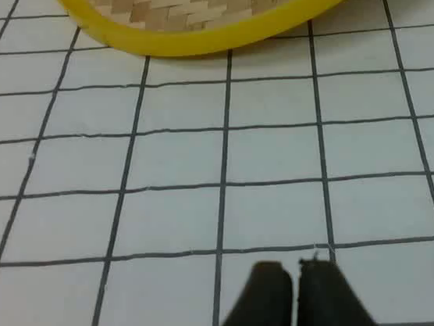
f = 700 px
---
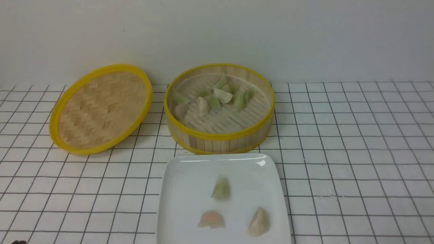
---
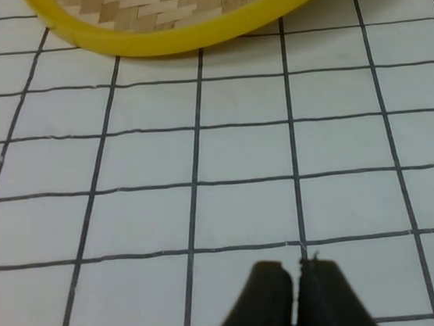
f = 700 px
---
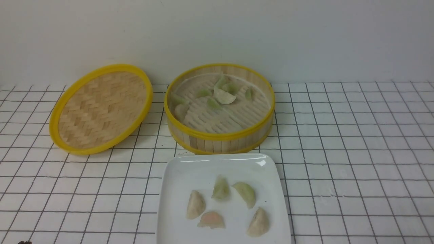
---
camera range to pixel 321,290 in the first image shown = 10.3 cm
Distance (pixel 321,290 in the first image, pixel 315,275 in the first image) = 0.6 cm
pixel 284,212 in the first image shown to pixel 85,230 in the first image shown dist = 8.8 cm
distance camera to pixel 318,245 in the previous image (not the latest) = 29.6 cm
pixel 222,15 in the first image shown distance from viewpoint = 40.2 cm
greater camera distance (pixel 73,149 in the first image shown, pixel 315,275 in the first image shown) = Pixel 73,149 in the first image shown
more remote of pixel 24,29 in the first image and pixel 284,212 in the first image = Pixel 24,29 in the first image
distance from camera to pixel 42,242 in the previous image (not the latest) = 31.5 cm
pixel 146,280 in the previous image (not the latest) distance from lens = 29.4 cm
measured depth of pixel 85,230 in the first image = 31.9 cm
